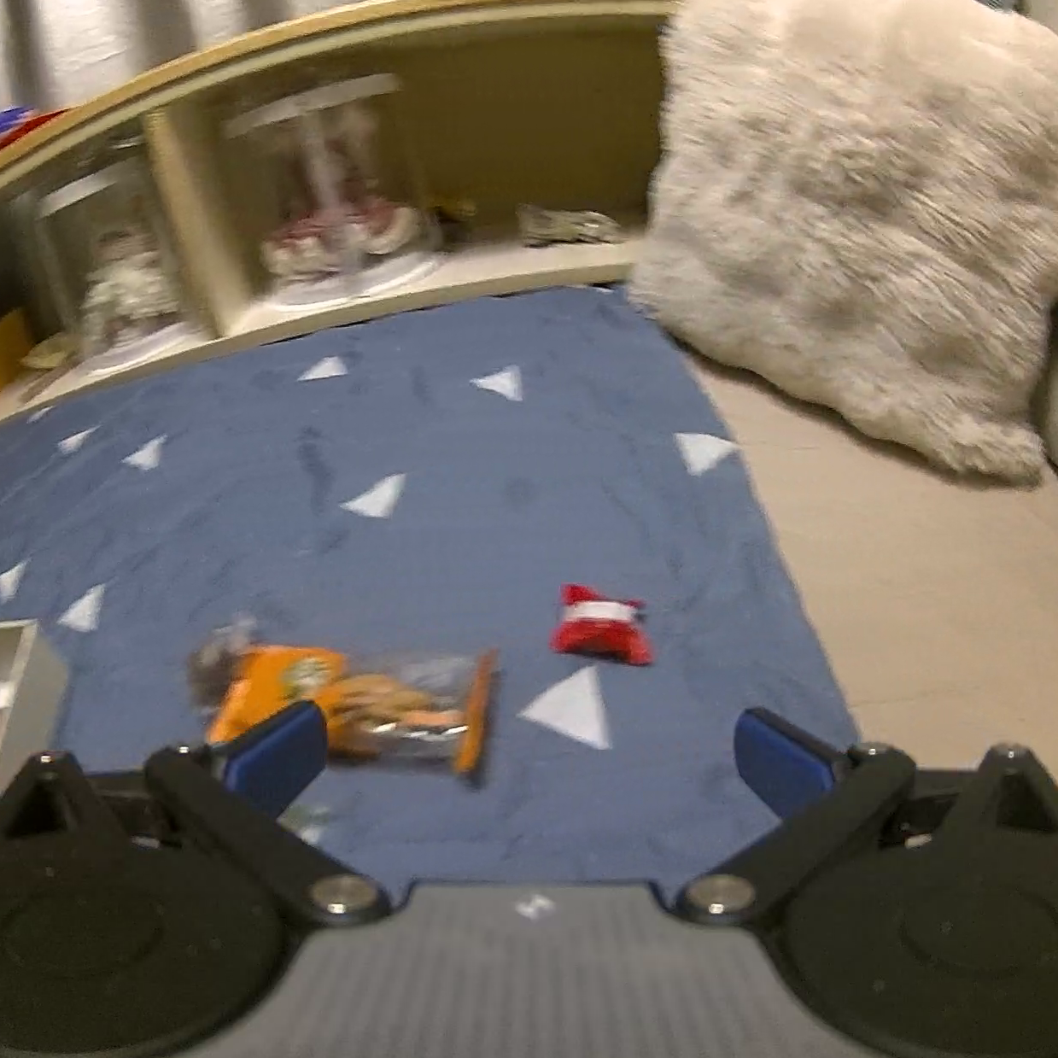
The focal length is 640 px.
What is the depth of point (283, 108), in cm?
41.8
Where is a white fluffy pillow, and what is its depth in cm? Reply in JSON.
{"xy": [882, 178], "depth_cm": 29.4}
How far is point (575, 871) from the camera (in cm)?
22.3
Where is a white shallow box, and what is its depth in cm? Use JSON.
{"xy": [23, 672], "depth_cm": 25.4}
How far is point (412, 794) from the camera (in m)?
0.25
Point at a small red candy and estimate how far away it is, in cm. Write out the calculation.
Pixel: (598, 626)
Opposite edges: (600, 654), (610, 598)
Size in pixels = sqrt((610 - 600)^2 + (654 - 598)^2) = 57 px
Physical size: about 2.6 cm
Distance from the camera = focal length * physical size / size in pixels = 640 * 2.6 / 57 = 29.2 cm
